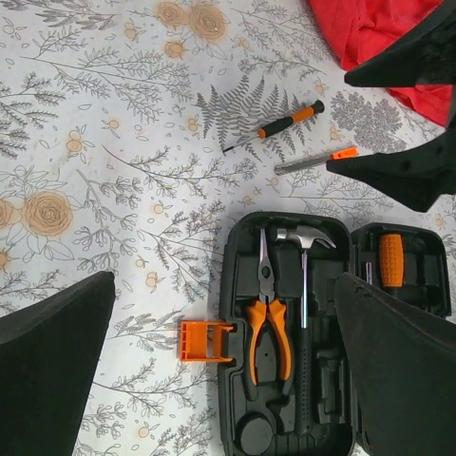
[request] Where would you grab the red cloth @ (359, 28), its left or right side, to pull it in toward the middle of the image?
[reply] Left.
[request] Scanning the photo from its left edge to its right, does the centre come after or before the orange grip handle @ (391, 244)?
[reply] Before.
[request] Which half of the picture would contain the orange grip handle, right or left, after a flip that keeps the top and bottom edges where they are?
[reply] Left.
